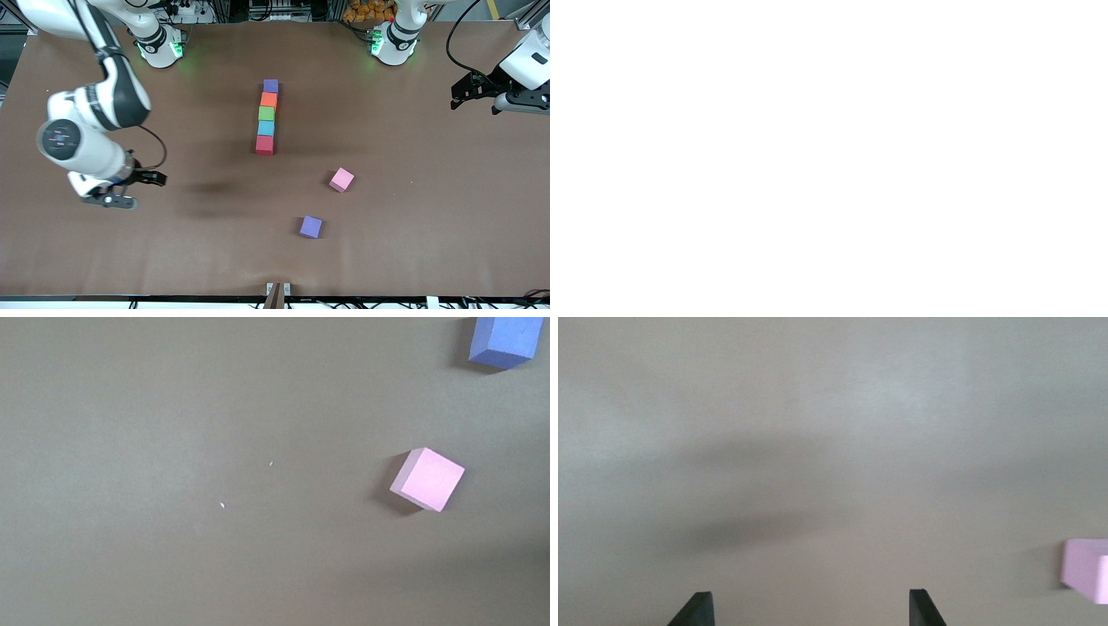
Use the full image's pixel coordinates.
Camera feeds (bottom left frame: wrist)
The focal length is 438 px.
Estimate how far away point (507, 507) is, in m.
0.62
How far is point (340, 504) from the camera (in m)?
0.62
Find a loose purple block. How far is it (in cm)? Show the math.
Position in the image: (505, 333)
Opposite edges: (475, 325), (538, 341)
Span in the image = √((538 - 475)² + (341 - 325)²) = 65 px
Physical span ≈ 8.2 cm
Distance from the camera = focal length · physical span / span in the image = 438 · 8.2 / 65 = 55.3 cm
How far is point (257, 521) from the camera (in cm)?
62.0
